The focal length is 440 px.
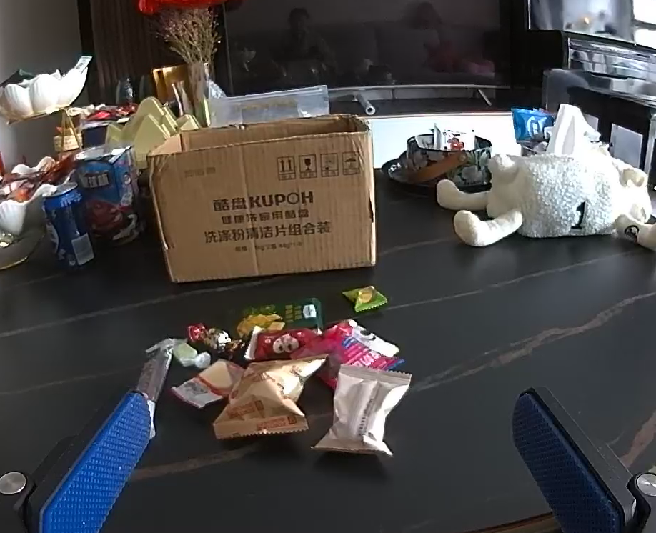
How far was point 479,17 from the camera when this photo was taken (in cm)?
162.8

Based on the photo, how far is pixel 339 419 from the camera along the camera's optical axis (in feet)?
0.889

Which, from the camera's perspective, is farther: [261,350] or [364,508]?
[261,350]

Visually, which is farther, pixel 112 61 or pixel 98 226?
pixel 112 61

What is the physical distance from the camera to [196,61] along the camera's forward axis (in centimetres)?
163.6

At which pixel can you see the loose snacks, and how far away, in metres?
(297, 374), 0.300 metres

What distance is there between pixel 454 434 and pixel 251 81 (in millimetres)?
1765

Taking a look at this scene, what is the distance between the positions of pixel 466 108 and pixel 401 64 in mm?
355

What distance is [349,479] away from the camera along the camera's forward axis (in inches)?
10.11

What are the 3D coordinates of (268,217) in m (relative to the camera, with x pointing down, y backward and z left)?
(-0.050, -0.449, 0.061)

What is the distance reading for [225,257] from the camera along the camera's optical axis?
468 millimetres

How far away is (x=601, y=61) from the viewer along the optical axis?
1.336 m

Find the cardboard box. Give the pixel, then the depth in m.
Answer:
(265,202), 0.441 m

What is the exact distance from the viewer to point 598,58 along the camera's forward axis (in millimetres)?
1323

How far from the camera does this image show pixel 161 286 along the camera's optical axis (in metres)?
0.486

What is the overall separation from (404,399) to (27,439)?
12.10 inches

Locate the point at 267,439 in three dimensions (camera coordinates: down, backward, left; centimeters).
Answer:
(12.1, -28.9, 4.2)

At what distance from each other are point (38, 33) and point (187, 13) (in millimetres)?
2196

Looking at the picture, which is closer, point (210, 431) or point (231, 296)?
point (210, 431)
